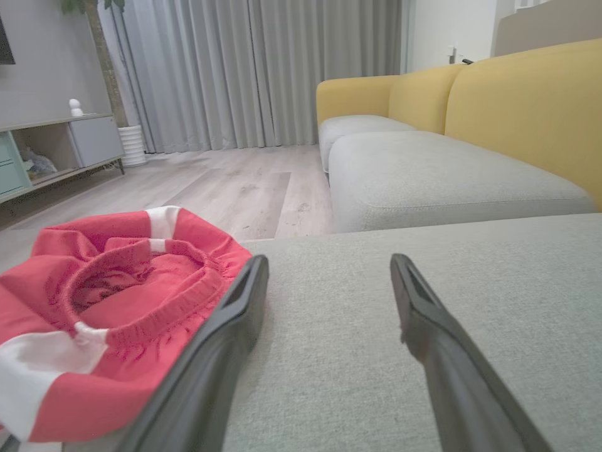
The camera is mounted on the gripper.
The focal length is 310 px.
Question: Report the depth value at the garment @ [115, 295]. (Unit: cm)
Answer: 23.5 cm

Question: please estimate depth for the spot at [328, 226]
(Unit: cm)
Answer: 137.1 cm

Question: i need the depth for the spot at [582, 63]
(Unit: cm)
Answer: 70.7 cm

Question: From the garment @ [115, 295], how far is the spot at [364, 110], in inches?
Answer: 110.8 in

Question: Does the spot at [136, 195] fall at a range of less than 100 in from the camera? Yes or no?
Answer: Yes

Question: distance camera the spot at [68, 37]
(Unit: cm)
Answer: 265.5 cm

